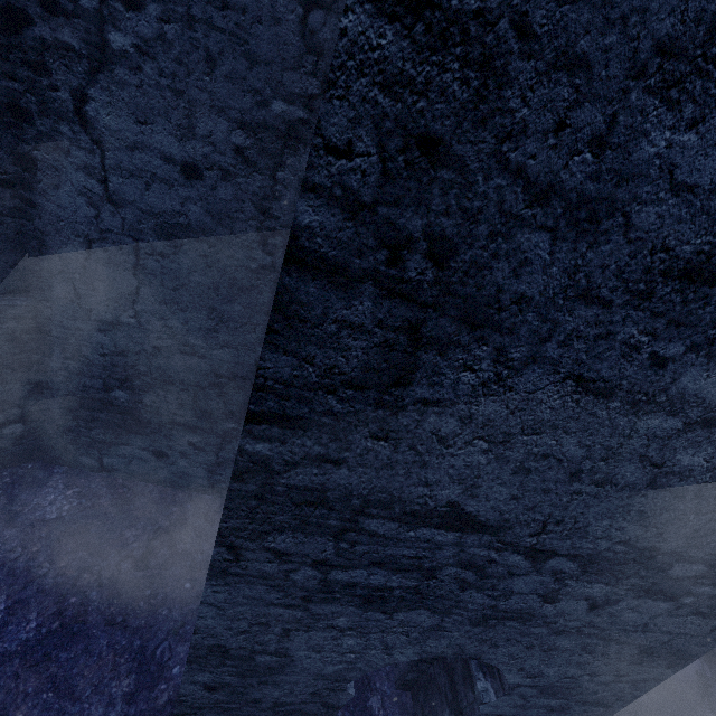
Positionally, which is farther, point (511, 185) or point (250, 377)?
point (250, 377)

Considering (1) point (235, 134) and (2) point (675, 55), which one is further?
(1) point (235, 134)

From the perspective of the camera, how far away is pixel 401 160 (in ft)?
3.13

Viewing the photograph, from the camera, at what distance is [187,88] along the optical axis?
2.86m

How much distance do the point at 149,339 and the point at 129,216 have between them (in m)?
1.24

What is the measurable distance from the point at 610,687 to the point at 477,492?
2.59 meters

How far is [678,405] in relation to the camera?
1.42 m

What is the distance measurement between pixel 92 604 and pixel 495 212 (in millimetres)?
4814

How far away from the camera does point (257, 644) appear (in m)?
2.10

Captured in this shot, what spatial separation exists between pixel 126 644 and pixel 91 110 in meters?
4.70

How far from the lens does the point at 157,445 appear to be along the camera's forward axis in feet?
14.8

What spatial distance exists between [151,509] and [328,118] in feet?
16.6

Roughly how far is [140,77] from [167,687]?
16.9 ft

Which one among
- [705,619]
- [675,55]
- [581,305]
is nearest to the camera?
[675,55]

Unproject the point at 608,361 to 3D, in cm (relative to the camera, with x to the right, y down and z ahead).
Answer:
(91, 1, 130)

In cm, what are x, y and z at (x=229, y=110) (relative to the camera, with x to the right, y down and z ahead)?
(-105, -203, 293)

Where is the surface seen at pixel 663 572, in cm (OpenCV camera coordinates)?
(170, 119, 199)

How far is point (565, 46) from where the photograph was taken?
859mm

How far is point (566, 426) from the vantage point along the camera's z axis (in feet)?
4.71

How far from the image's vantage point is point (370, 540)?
1706 mm

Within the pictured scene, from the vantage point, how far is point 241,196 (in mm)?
3230

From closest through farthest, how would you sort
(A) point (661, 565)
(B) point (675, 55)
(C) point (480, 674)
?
(B) point (675, 55)
(A) point (661, 565)
(C) point (480, 674)

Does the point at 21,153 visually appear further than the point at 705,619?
Yes
